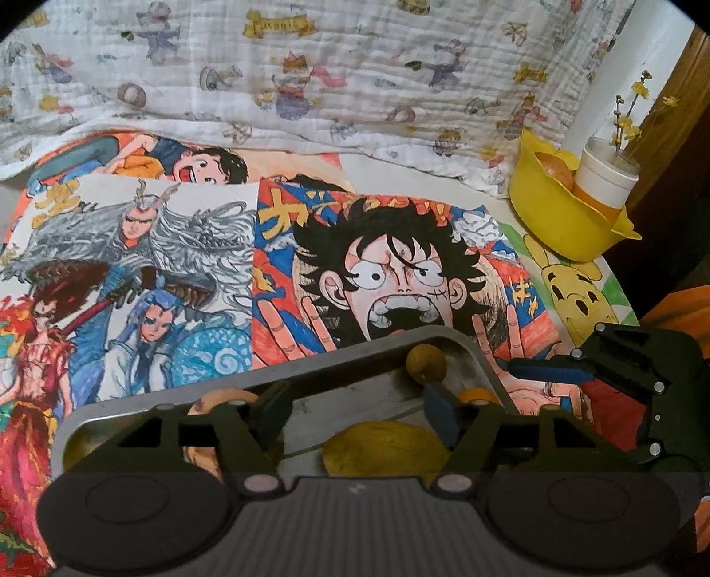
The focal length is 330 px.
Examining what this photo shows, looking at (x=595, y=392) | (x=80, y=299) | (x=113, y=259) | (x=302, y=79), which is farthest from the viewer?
(x=302, y=79)

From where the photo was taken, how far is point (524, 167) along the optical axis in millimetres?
358

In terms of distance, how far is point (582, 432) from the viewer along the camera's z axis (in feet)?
0.232

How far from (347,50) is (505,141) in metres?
0.268

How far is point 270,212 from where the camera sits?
0.271 meters

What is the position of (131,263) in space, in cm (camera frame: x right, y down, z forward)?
(-17.6, -3.5, 21.1)

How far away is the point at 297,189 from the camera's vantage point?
30.1 centimetres

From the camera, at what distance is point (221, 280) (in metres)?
0.227

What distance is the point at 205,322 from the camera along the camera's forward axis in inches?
8.12

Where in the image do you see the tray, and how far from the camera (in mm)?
(484, 369), 231 mm

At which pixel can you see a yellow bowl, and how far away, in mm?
(564, 213), 326 mm

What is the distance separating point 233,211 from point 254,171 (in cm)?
6.9

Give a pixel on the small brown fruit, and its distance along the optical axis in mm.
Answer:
[427, 362], 214 mm

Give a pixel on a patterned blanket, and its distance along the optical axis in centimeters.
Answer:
[311, 80], 28.3 centimeters

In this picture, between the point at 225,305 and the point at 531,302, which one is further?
the point at 531,302

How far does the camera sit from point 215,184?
284mm

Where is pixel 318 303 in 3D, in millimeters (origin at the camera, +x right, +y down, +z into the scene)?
(-29, -4, 242)

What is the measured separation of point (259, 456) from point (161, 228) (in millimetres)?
240

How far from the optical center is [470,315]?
0.917 feet

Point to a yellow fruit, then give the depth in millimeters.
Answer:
[386,448], 146 millimeters

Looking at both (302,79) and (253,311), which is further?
(302,79)

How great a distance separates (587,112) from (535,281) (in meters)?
0.328
